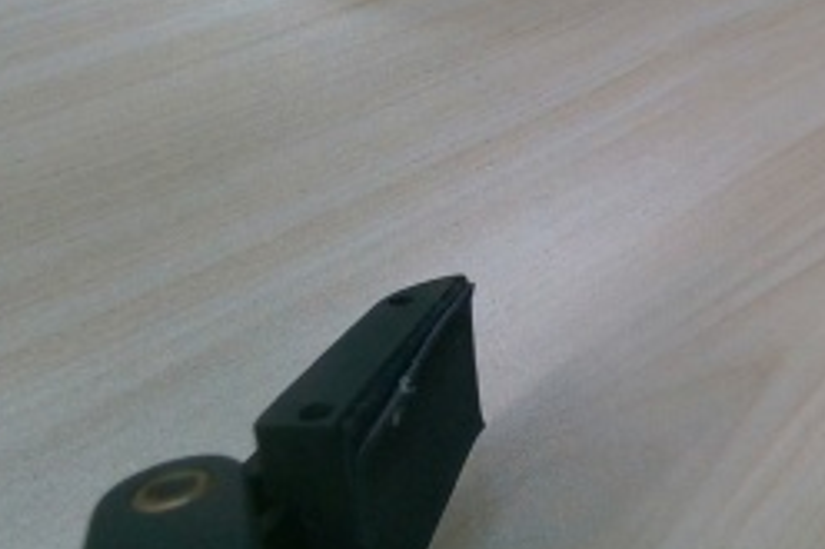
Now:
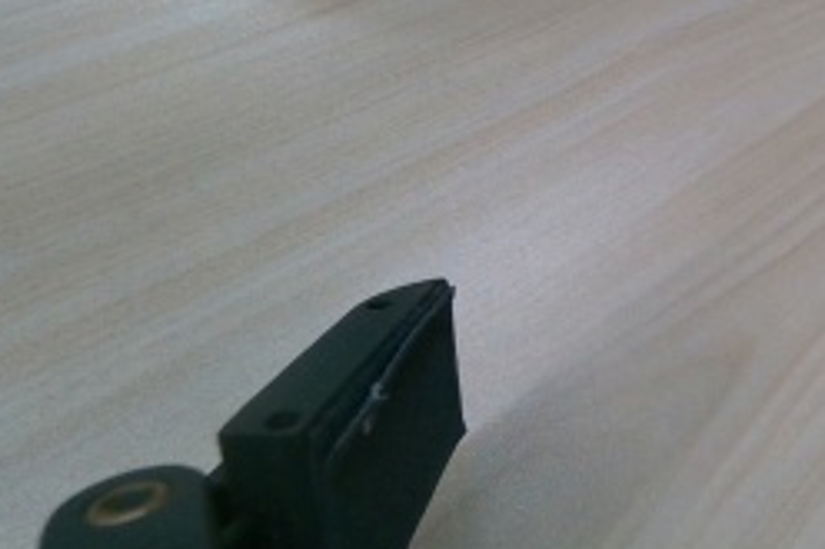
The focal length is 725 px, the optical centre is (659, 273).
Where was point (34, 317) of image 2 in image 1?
[64, 308]
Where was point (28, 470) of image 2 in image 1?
[52, 461]
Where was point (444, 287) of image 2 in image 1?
[464, 284]
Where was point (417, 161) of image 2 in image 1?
[446, 158]
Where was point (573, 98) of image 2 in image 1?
[605, 96]
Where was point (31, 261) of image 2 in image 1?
[62, 251]
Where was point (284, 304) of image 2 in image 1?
[308, 301]
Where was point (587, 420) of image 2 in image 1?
[610, 428]
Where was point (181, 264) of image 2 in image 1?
[208, 258]
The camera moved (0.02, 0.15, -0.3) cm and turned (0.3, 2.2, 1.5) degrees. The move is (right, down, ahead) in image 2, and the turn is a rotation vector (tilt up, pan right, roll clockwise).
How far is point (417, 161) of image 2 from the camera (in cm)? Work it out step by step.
Same point in image 1: (446, 158)
Lens distortion: small
Corrected for the turn = (446, 158) rotated by (-0.3, -2.2, -1.5) degrees = (413, 167)
Shift in y = 167 - 161 = 6 px, too small to triangulate
Depth: about 15.5 cm
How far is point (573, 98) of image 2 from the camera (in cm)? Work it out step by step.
Same point in image 1: (605, 96)
Lens distortion: small
Corrected for the turn = (605, 96) rotated by (-0.3, -2.2, -1.5) degrees = (572, 101)
Shift in y = 101 - 98 = 3 px, too small to triangulate
Depth: about 17.6 cm
